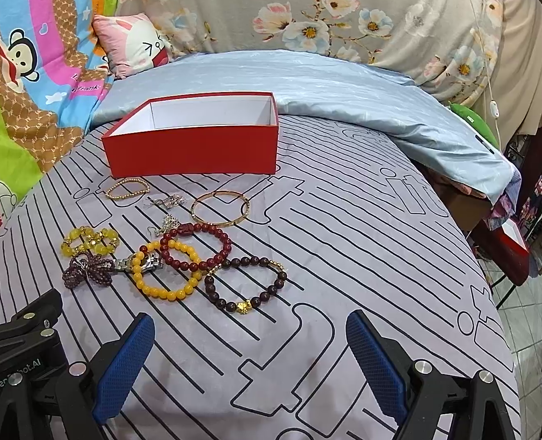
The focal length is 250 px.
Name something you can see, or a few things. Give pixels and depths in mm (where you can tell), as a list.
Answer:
- dark red bracelet (196,244)
- light blue quilt (331,91): 600 mm
- open red box (193,150): 290 mm
- gold bangle (220,208)
- tiled floor (536,320)
- orange bead bracelet (164,274)

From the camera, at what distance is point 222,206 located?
0.272 m

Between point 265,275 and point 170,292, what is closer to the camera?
point 170,292

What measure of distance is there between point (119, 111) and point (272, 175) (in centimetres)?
42.3

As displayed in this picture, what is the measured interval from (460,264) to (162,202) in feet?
1.147

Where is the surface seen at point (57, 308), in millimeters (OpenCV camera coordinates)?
(-136, 53, 113)

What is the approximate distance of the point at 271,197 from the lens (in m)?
0.287

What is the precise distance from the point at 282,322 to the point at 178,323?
0.079 m

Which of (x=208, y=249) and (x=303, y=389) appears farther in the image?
(x=208, y=249)

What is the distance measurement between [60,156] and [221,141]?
1.385ft

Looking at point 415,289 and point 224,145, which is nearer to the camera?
point 415,289

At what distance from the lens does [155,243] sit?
0.216m

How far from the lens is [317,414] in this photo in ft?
0.413

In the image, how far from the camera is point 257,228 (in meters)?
0.250

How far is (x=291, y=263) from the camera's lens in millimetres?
220

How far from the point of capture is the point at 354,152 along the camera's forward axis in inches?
15.41

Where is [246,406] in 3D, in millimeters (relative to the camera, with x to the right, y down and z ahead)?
(-13, 117, 128)

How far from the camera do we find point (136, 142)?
275 mm
